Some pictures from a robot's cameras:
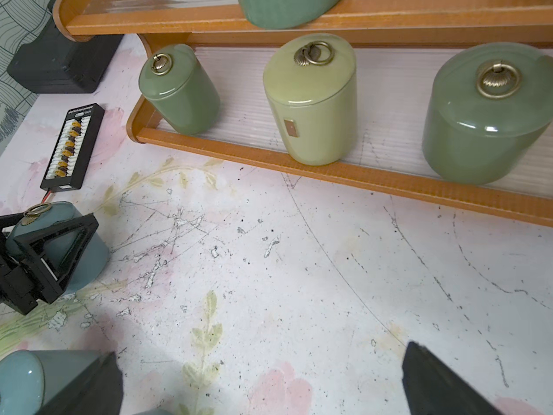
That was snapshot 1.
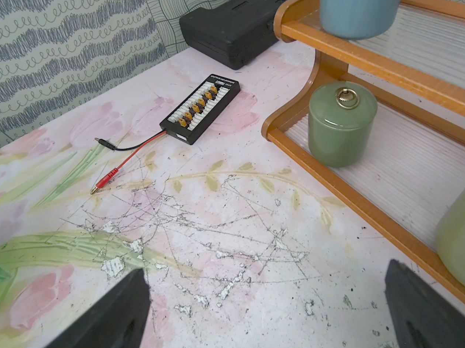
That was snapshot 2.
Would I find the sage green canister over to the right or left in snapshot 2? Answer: right
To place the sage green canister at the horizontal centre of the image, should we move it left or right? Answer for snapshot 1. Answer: right
